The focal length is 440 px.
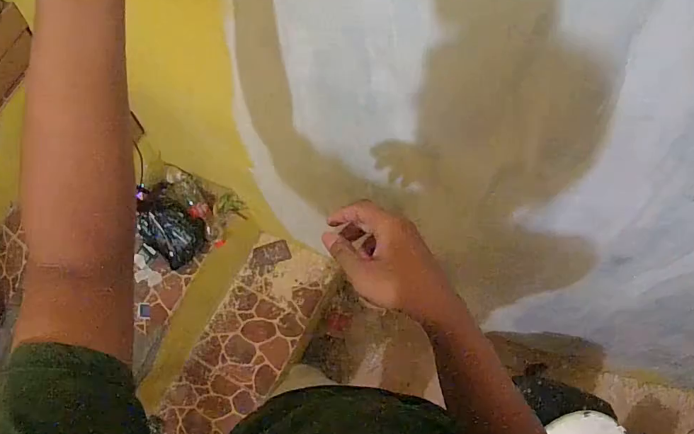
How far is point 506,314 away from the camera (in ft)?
3.932

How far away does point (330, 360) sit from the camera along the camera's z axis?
1.460 m

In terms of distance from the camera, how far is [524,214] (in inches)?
28.02

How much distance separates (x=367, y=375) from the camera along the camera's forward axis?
1504mm

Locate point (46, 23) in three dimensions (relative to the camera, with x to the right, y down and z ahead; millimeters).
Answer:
(-183, -110, 197)

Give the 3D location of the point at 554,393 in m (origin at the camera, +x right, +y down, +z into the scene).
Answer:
(0.565, 0.507, 1.038)

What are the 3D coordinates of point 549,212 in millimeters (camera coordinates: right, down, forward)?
(341, 2, 679)

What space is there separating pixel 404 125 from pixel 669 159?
1.254 ft

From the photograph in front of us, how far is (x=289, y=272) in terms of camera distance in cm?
146.1

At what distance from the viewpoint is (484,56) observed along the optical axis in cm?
43.9

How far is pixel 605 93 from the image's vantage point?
0.399m

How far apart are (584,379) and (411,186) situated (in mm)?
1232

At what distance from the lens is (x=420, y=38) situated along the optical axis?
460 millimetres

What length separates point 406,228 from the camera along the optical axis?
1.287 ft
